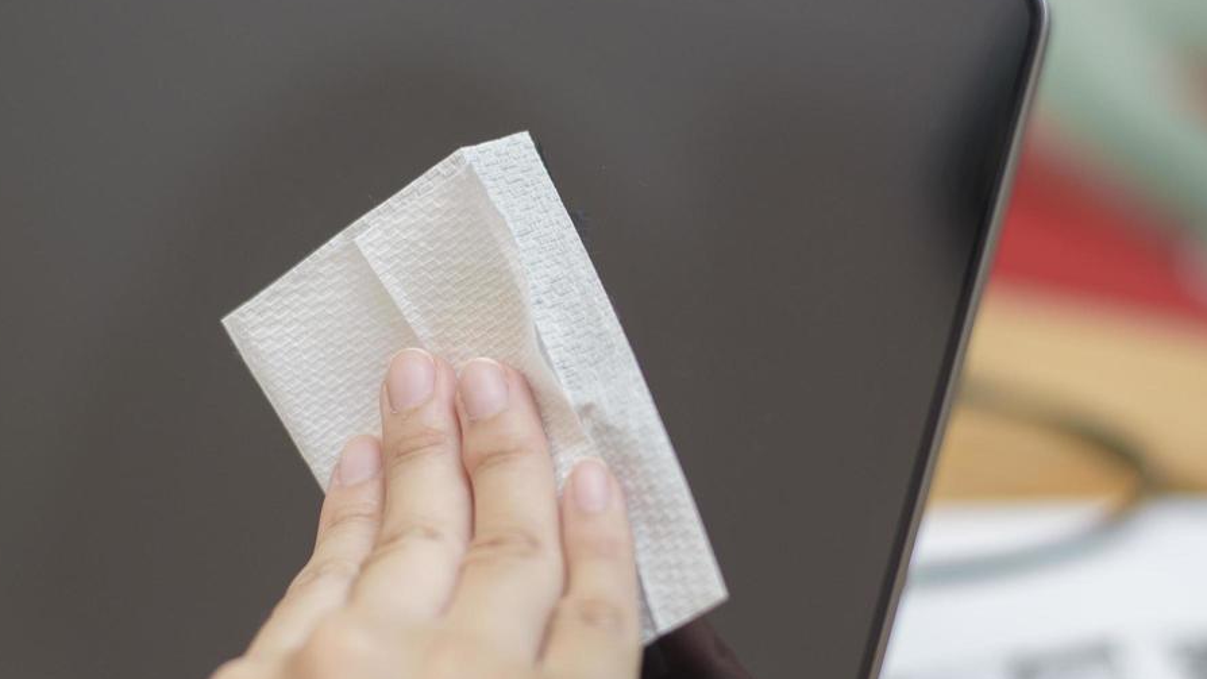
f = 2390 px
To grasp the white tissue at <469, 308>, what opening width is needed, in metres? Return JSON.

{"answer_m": 0.103}

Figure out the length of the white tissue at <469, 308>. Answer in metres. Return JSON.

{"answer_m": 0.147}

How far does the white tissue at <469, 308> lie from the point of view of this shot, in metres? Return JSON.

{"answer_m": 0.670}

